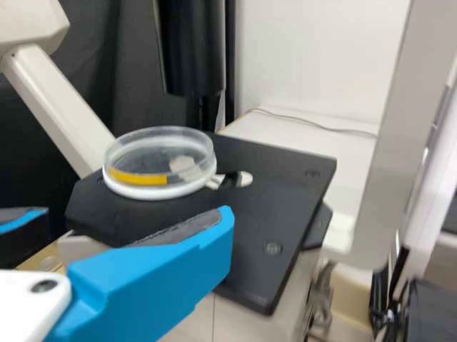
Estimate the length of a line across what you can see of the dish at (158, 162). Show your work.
Real size ≈ 9.1 cm
Edges: (102, 170), (215, 156)
Size in the image = √((215 − 102)² + (170 − 156)²) = 114 px
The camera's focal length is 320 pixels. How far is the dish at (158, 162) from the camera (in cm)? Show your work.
Depth = focal length × real size ÷ size in the image = 320 × 9.1 ÷ 114 = 25.5 cm
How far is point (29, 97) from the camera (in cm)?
29.8
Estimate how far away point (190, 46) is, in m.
0.199
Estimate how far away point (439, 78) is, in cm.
14.5
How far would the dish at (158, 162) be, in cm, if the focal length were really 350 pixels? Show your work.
Depth = focal length × real size ÷ size in the image = 350 × 9.1 ÷ 114 = 27.9 cm
